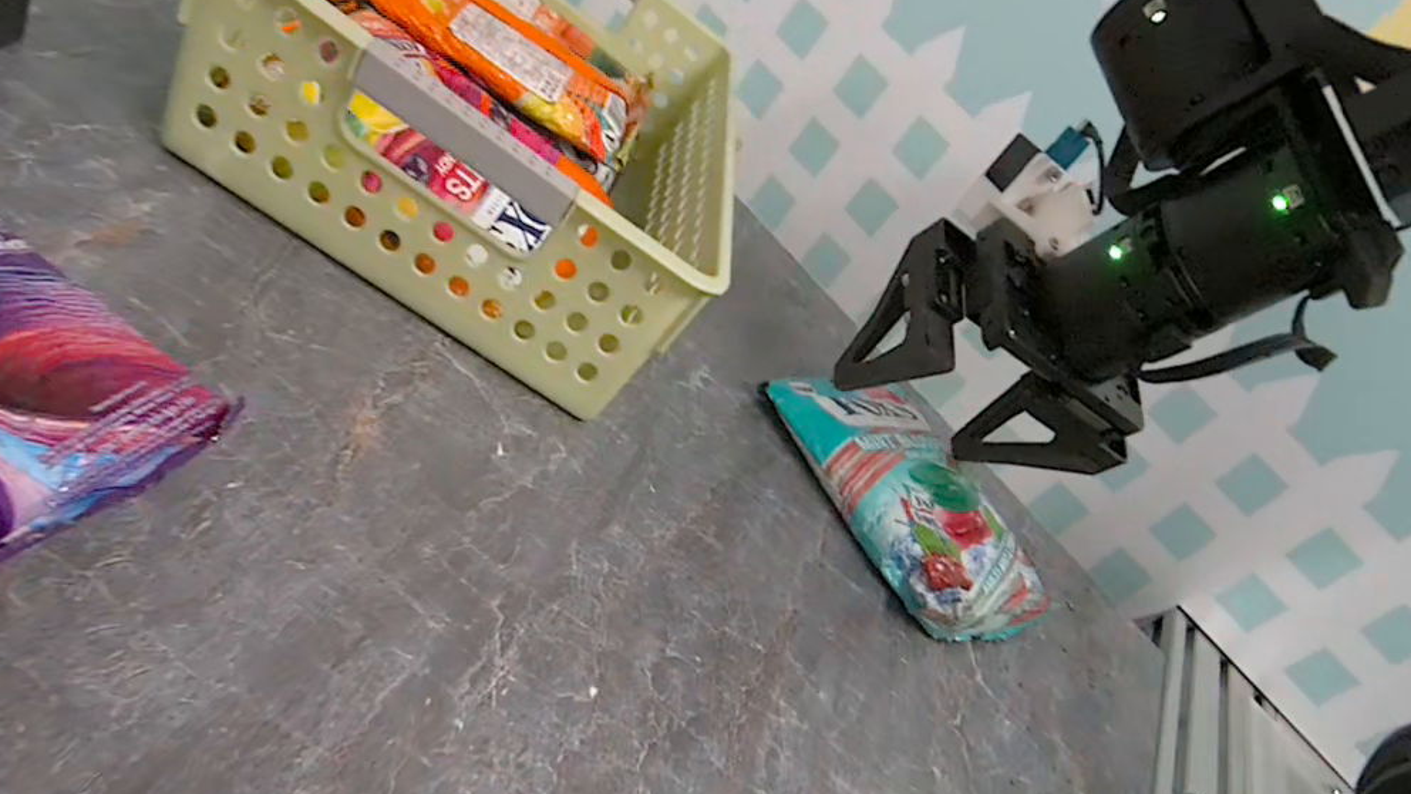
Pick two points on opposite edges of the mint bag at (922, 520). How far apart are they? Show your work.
Real span ≈ 15.3 cm
Edge pixels: (821, 379), (1007, 639)
Span in the image = √((1007 - 821)² + (639 - 379)²) = 320 px
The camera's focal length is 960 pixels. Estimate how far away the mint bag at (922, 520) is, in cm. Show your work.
Distance = focal length · real span / span in the image = 960 · 15.3 / 320 = 45.9 cm
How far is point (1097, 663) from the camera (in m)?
0.533
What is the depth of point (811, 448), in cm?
47.4
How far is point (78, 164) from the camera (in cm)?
32.4
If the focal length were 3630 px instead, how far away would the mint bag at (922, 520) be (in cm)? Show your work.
Distance = focal length · real span / span in the image = 3630 · 15.3 / 320 = 173.6 cm
